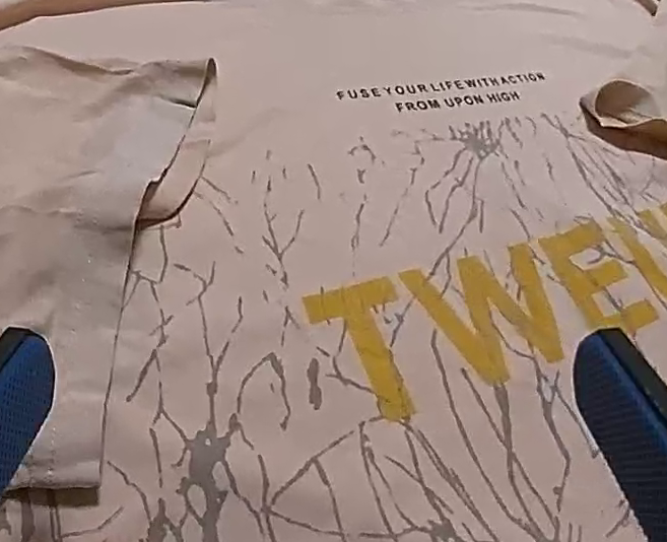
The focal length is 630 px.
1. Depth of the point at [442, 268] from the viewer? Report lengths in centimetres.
19.7cm
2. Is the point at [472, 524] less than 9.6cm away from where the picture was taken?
no
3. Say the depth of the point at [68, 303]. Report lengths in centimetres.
16.9cm
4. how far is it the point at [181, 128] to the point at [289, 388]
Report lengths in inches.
4.3in
